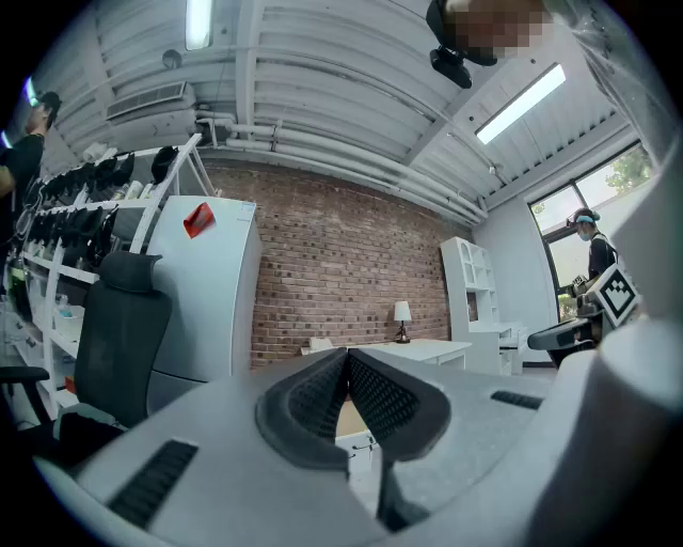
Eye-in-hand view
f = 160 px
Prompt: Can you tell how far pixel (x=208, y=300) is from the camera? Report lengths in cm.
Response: approx. 53.5 cm

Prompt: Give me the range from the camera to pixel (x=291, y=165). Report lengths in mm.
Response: approx. 1550 mm

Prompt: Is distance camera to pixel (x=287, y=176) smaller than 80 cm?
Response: no

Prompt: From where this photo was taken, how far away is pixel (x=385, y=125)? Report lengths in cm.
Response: approx. 139.5 cm

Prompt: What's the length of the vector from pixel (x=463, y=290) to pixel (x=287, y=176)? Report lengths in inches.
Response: approx. 91.8 in

